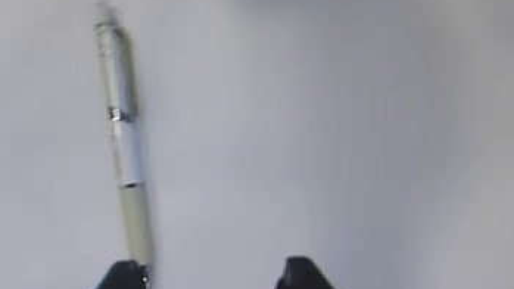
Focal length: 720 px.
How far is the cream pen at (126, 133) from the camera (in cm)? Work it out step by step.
True size ≈ 13.8 cm
Opposite edges: (108, 8), (147, 272)
Apparent size = sqrt((147 - 108)^2 + (272 - 8)^2) = 267 px
Depth = focal length * true size / apparent size = 720 * 13.8 / 267 = 37.2 cm
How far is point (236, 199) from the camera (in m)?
0.361
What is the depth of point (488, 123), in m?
0.348
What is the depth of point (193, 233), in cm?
36.2
